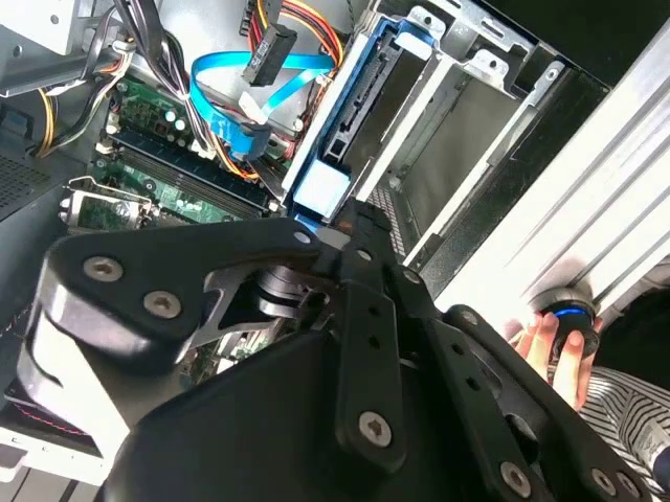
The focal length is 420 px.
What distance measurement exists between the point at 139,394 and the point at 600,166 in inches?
16.75

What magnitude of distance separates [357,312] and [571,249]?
40.8cm

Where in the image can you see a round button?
(571, 319)

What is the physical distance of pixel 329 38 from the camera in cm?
23.5

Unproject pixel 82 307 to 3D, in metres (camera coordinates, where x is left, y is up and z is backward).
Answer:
(0.040, -0.009, -0.065)

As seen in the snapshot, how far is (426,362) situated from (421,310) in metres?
0.021

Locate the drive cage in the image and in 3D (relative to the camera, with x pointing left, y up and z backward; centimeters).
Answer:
(461, 116), at (-9.6, 9.9, -30.9)

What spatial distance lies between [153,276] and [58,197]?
1.087 feet

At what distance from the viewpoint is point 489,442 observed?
0.071 metres

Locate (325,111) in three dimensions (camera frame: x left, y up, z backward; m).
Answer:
(0.004, 0.070, -0.211)

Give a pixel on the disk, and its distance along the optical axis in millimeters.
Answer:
(354, 104), 204 millimeters

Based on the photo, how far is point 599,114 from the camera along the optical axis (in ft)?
1.153

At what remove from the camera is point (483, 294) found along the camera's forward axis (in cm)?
45.1

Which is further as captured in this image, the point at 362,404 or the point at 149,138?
the point at 149,138

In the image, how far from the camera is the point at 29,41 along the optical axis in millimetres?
212

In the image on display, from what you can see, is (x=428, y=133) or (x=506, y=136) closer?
(x=506, y=136)

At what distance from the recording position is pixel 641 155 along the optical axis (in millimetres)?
369

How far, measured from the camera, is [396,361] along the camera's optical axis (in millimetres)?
80

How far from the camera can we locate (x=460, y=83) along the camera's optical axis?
13.19 inches

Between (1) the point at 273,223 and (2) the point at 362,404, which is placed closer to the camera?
(2) the point at 362,404
